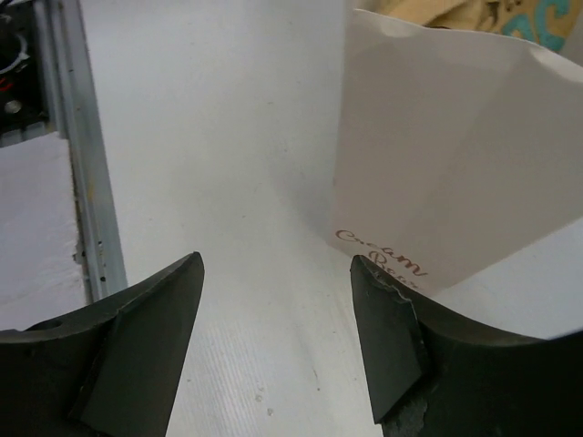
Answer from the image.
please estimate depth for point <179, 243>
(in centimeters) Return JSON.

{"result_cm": 37.6}

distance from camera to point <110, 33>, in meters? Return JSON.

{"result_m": 0.475}

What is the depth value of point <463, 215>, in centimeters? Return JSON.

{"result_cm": 19.1}

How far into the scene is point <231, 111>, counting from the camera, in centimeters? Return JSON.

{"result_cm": 42.4}

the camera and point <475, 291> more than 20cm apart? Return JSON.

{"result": true}

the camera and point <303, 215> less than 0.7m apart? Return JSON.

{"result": true}

